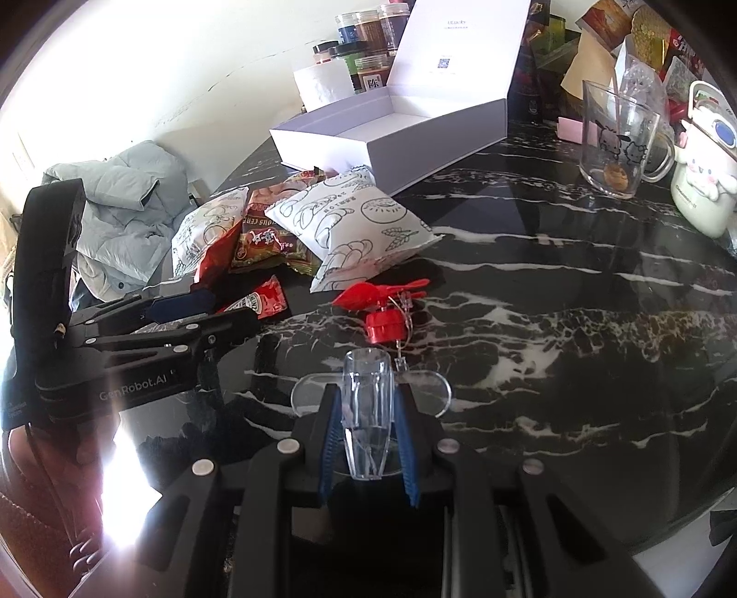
Query: At what distance from the camera does point (283, 150) appear, in inches?
Result: Approx. 12.7 inches
Query: At what distance from the camera does point (459, 118) appear, in inches?
Result: Approx. 8.6 inches
Query: At what distance from the camera does point (240, 257) appear, in inches?
Result: Approx. 8.0 inches
Query: At what distance from the camera does point (178, 116) appear, in inches?
Result: Approx. 22.0 inches
